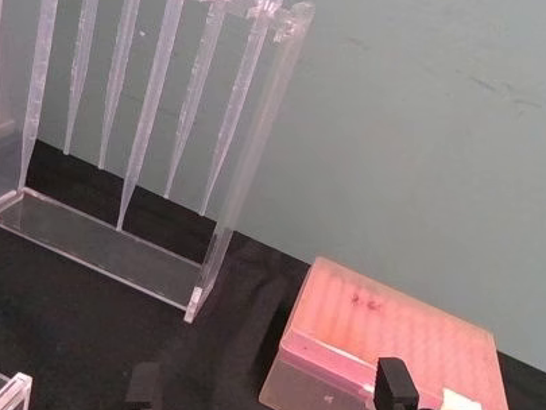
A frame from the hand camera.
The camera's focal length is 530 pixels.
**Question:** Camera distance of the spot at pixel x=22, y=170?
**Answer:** ~0.329 metres

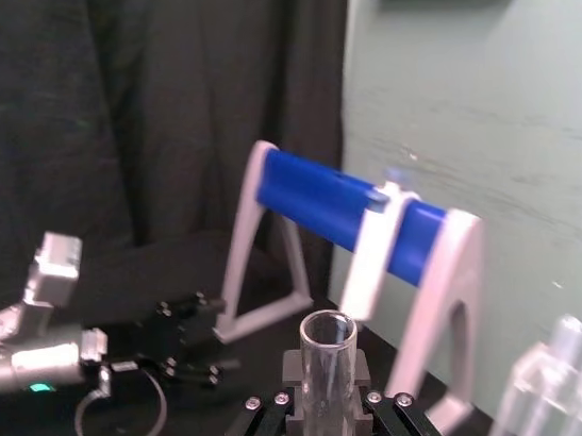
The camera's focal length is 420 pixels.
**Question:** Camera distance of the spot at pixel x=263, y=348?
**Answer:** ~0.595 metres

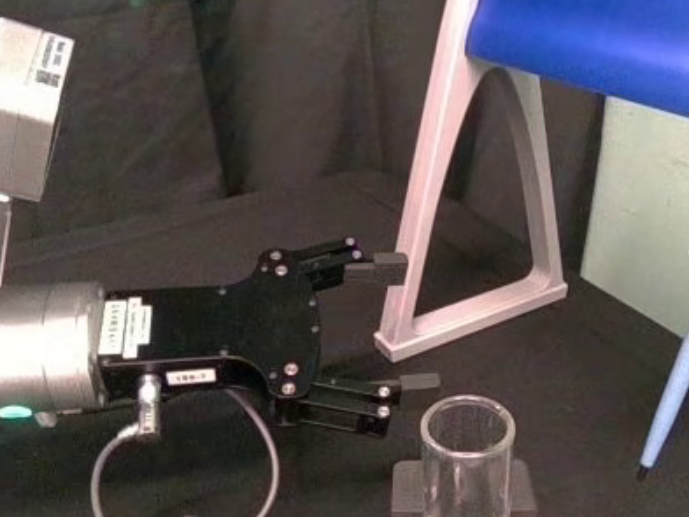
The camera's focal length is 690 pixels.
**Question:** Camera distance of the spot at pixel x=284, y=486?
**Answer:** ~0.396 metres

